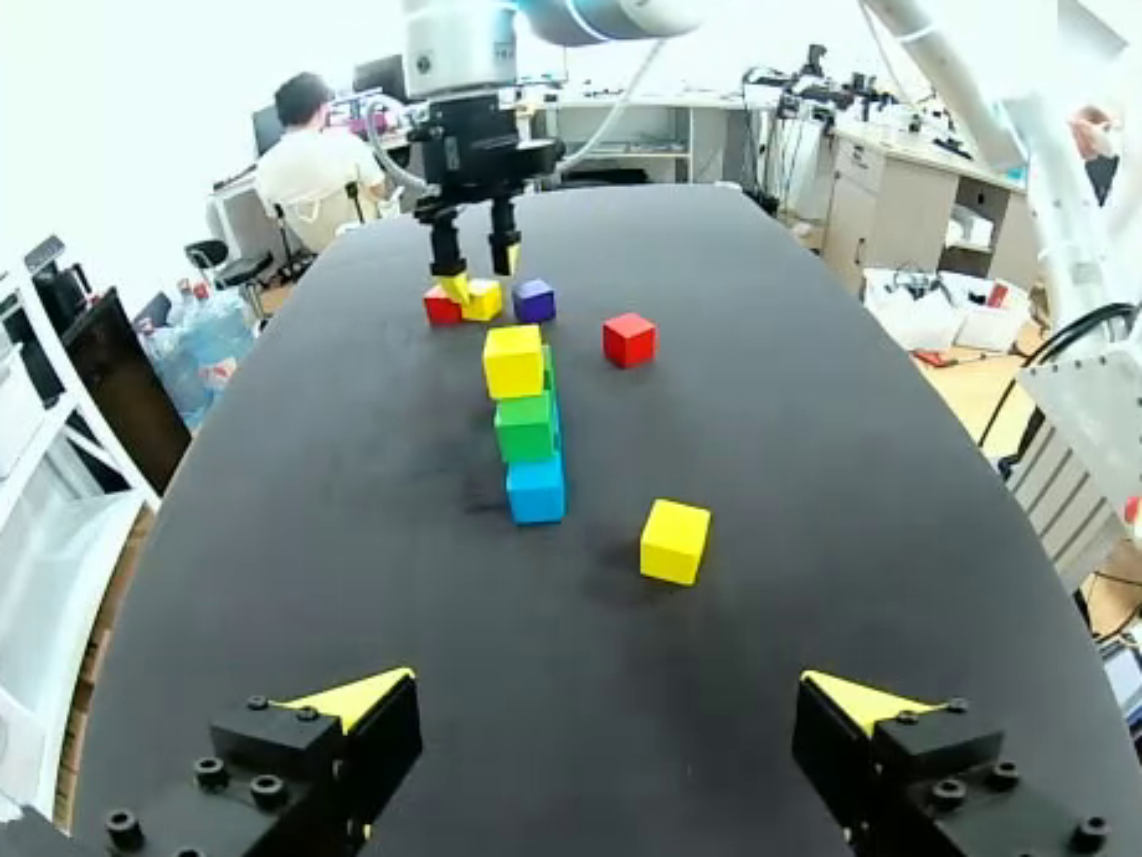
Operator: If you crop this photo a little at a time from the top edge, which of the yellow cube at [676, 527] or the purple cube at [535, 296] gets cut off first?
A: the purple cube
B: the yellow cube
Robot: A
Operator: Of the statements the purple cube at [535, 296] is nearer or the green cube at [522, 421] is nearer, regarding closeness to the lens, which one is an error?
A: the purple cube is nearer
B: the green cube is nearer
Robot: A
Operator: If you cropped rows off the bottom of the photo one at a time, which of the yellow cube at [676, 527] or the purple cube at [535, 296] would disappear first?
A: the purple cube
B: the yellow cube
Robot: B
